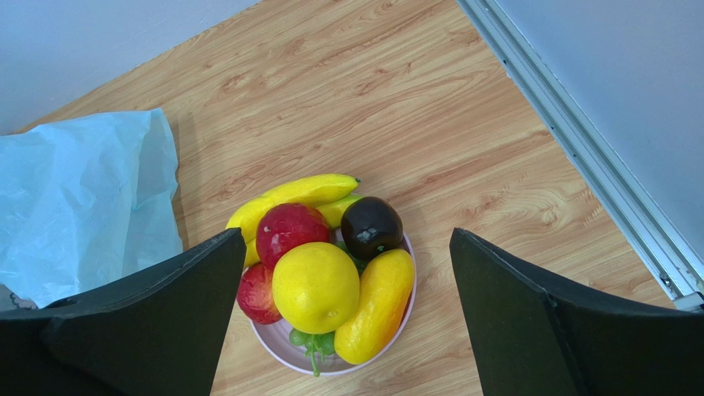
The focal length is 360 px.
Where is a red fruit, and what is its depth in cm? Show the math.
Pixel: (292, 224)
Edge pixels: (256, 246), (321, 214)
Span in the image = sqrt((321 - 256)^2 + (246 - 214)^2) = 72 px
Actual span: about 7.1 cm
Distance from the camera = focal length * actual span / span in the image = 360 * 7.1 / 72 = 35.5 cm
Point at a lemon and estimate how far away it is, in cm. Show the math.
Pixel: (316, 278)
Edge pixels: (315, 242), (315, 334)
Span in the image = 334 - 242 = 92 px
Actual span: about 7.8 cm
Distance from the camera = focal length * actual span / span in the image = 360 * 7.8 / 92 = 30.5 cm
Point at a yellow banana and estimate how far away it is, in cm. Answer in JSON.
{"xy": [316, 190], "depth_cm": 39.2}
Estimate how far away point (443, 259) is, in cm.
39.1
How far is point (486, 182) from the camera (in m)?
0.408
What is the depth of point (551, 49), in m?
0.414
